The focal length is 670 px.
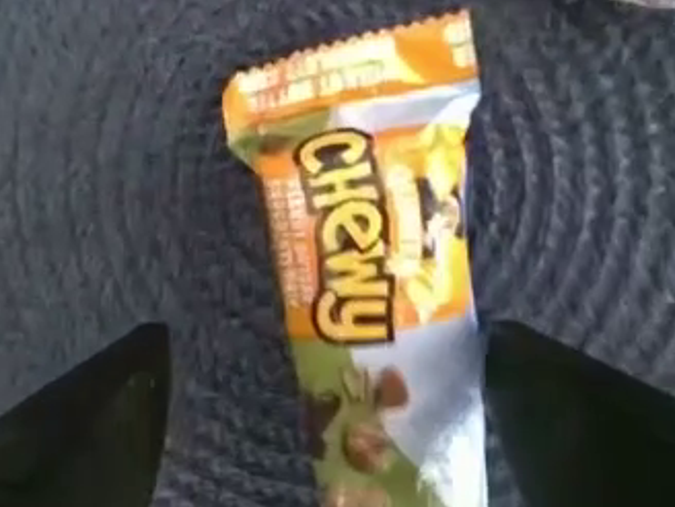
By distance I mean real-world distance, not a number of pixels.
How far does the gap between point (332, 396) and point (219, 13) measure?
0.236 feet

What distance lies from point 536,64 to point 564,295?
42 millimetres

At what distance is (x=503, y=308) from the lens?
127 mm

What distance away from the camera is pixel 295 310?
0.12 metres

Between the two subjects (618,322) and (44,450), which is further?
(618,322)

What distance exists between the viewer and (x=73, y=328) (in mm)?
128

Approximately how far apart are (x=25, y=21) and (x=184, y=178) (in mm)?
43

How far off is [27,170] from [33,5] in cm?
3.1

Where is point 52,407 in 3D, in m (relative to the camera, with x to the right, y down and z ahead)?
(-0.032, 0.017, 0.072)

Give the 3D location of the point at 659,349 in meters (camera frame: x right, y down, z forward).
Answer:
(0.057, 0.017, 0.128)

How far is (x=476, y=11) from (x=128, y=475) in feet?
0.31

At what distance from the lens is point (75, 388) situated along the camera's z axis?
0.08m

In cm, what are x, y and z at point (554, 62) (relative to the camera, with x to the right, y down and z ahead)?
(3.8, -3.4, 12.2)

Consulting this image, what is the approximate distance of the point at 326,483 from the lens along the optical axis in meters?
0.12

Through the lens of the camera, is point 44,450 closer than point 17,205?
Yes

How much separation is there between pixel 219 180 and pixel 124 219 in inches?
0.79

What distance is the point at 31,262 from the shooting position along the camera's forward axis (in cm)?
12.7

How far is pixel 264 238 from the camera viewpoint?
0.13m

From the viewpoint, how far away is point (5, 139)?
12.4 centimetres

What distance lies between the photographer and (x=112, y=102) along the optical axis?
0.12 m

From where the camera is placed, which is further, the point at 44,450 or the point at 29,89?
the point at 29,89
